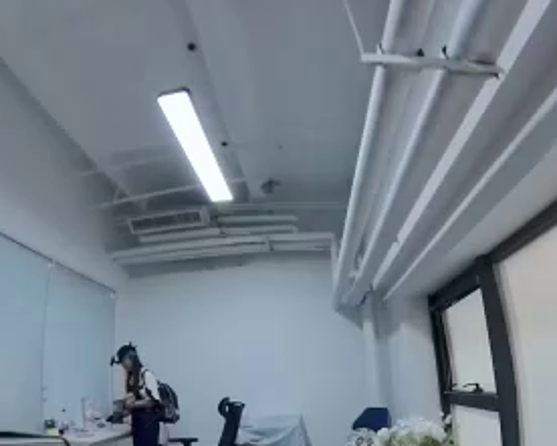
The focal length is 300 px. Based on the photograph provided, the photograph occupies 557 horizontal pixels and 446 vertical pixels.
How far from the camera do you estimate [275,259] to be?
11.986 feet

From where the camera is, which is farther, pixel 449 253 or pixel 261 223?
pixel 261 223

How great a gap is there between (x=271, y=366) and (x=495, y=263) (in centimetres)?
244.6

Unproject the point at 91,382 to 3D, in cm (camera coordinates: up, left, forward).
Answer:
(-151.4, 203.2, 275.4)

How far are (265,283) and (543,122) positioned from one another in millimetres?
3098

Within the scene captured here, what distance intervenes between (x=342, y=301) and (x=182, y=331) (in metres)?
1.852

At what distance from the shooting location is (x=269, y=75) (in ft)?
7.348

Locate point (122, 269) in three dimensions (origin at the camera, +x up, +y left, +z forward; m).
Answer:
(-0.500, 1.979, 3.761)

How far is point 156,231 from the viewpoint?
3.427 m

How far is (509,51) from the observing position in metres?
0.743

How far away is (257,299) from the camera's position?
3431 mm

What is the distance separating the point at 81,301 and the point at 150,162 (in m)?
1.558

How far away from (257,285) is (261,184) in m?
1.183

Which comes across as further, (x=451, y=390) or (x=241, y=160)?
(x=241, y=160)

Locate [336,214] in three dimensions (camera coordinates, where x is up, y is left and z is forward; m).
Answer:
(0.104, -0.643, 3.488)

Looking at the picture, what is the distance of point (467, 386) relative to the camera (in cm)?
164.4

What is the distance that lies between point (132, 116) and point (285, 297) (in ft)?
7.622

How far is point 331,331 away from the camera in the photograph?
3.132 meters

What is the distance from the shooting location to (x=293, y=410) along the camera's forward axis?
9.023 feet

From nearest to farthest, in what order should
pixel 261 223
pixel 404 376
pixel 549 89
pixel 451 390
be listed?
1. pixel 549 89
2. pixel 451 390
3. pixel 404 376
4. pixel 261 223

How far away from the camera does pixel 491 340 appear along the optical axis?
134.7cm

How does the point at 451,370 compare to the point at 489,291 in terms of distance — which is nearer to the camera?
the point at 489,291

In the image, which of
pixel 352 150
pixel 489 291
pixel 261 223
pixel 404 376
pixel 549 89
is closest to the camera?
pixel 549 89
